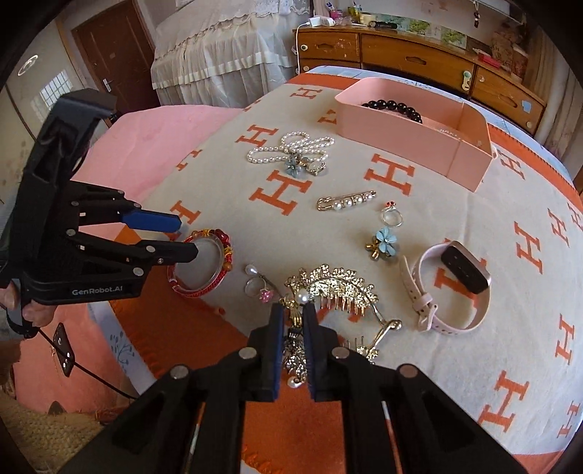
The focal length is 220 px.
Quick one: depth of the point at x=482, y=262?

13.4 centimetres

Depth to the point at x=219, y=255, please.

17.8 centimetres

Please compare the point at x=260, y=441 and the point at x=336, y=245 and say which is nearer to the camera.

the point at x=260, y=441

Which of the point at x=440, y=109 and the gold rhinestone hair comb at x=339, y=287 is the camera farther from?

the point at x=440, y=109

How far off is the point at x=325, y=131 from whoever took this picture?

24.0 centimetres

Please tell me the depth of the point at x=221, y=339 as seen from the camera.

14.5 centimetres

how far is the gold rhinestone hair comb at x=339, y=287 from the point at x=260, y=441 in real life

11.7 centimetres

